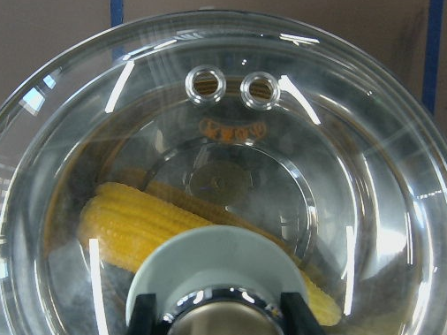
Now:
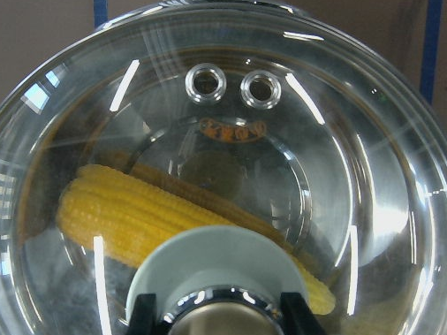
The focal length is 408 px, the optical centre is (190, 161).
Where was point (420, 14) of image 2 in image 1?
[421, 39]
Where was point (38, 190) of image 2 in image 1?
[62, 208]
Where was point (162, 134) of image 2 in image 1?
[175, 154]
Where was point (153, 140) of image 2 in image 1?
[167, 159]
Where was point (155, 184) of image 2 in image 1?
[169, 201]
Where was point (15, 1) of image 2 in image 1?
[38, 29]
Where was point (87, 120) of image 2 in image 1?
[108, 143]
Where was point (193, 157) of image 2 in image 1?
[205, 176]
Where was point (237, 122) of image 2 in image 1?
[246, 143]
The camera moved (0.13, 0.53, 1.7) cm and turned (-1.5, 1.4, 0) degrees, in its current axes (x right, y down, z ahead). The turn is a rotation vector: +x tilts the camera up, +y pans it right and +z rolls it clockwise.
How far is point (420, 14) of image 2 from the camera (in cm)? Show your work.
Match in image 1: (421, 39)
Lens distortion: small
Corrected for the turn = (421, 39) rotated by (1.5, -1.4, 0) degrees = (410, 29)
Disparity in y = 29 - 14 = 15 px
Pixels from centre = 29 - 161 = -132 px
Depth = (focal length * move down - pixels from centre * move ahead) / disparity = (408 * 0.53 - (-132) * 1.7) / 15 = (216.24 - (-224.4)) / 15 = 440.64 / 15 = 29.4 cm
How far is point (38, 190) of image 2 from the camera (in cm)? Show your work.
Match in image 1: (62, 208)
Lens distortion: small
Corrected for the turn = (62, 208) rotated by (1.5, -1.4, 0) degrees = (51, 198)
Disparity in x = 51 - 38 = 13 px
Pixels from centre = 51 - 190 = -139 px
Depth = (focal length * move right - pixels from centre * move ahead) / disparity = (408 * 0.13 - (-139) * 1.7) / 13 = (53.04 - (-236.3)) / 13 = 289.34 / 13 = 22.3 cm
